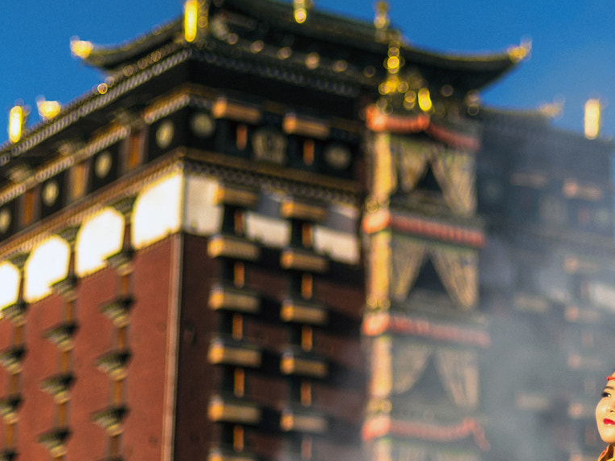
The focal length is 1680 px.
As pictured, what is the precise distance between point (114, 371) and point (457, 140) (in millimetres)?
10083

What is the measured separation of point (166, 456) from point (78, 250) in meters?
7.59

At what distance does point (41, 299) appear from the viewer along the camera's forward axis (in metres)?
43.2

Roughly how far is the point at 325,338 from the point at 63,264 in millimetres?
7450

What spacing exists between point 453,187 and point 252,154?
203 inches

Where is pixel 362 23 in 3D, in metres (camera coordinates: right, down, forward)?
(1.45, -5.43, 44.19)

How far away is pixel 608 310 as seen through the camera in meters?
43.2

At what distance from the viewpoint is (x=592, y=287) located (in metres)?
43.2

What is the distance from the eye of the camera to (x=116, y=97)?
135ft

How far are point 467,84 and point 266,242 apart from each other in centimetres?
914

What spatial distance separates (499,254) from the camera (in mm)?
41888

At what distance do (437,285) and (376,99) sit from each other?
5.02 metres

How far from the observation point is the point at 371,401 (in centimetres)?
3872

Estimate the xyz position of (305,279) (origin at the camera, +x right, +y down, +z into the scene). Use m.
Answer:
(-0.05, 1.13, 39.43)

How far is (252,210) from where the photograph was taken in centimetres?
3927

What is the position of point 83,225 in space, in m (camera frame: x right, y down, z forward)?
(-5.47, -0.13, 42.15)

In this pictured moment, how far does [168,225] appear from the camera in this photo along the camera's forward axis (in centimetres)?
3875

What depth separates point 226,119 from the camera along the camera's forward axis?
39.5 metres
